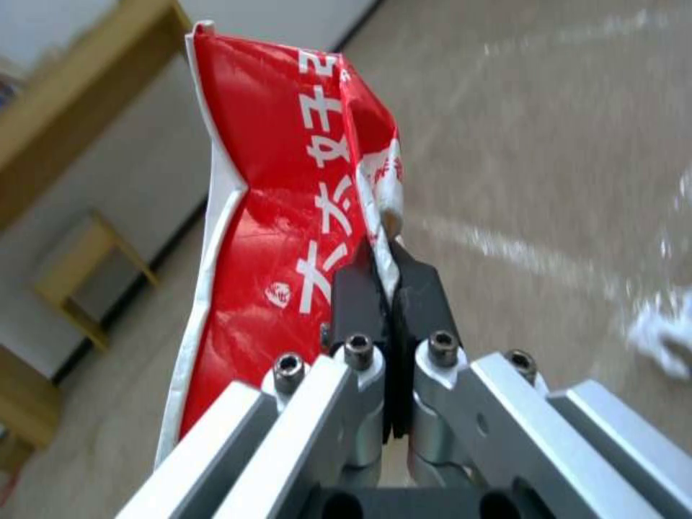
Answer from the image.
How far off is the spot at (117, 286) from whoever took this picture? In feet, please. Answer: 6.2
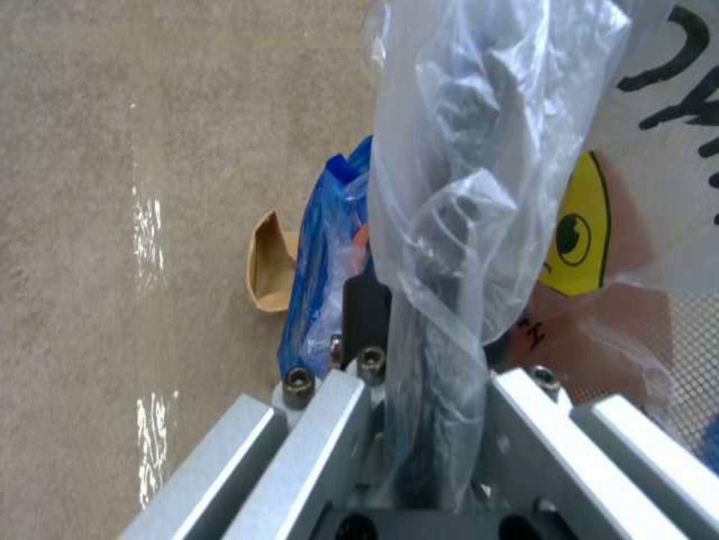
How far off is the spot at (81, 339) from whoever took this picture? In feet, please. Answer: 1.3
